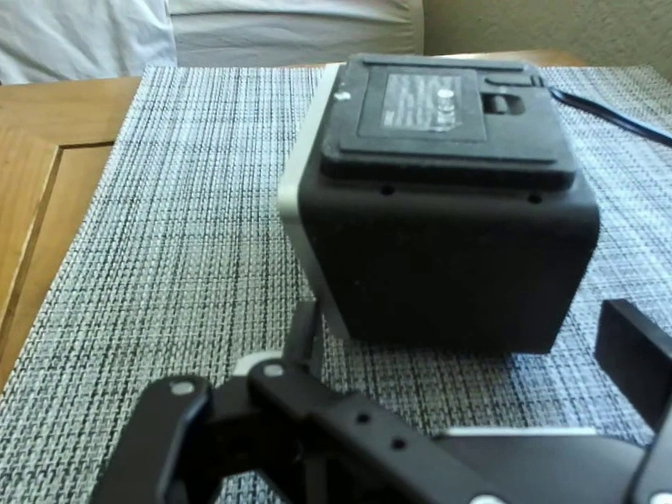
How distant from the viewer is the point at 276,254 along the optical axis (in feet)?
0.653

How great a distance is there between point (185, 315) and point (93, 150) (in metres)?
0.124

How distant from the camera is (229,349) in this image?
0.167m

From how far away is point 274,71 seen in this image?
310 mm

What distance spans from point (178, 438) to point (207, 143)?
7.34 inches

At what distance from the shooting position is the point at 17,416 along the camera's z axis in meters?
0.149

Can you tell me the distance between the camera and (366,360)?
164mm

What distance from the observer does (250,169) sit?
240 mm

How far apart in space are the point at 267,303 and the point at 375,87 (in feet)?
0.265

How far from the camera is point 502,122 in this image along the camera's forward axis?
0.137m

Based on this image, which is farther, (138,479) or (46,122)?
(46,122)

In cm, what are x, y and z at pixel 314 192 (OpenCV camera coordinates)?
(-0.5, -1.5, 12.7)

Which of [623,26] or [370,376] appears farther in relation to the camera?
[623,26]

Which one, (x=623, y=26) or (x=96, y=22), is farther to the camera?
(x=96, y=22)

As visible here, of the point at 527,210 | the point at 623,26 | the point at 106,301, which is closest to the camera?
the point at 527,210

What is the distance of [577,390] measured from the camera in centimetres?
15.6

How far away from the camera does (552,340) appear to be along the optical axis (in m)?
0.151

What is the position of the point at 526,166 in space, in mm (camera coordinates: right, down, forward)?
(47, -21, 123)

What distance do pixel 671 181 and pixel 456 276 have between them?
17.2 cm

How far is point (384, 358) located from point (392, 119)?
75 millimetres

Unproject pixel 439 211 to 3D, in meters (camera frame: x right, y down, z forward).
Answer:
(0.025, -0.010, 0.123)

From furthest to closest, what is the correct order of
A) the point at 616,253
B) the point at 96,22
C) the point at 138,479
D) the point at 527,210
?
the point at 96,22
the point at 616,253
the point at 527,210
the point at 138,479
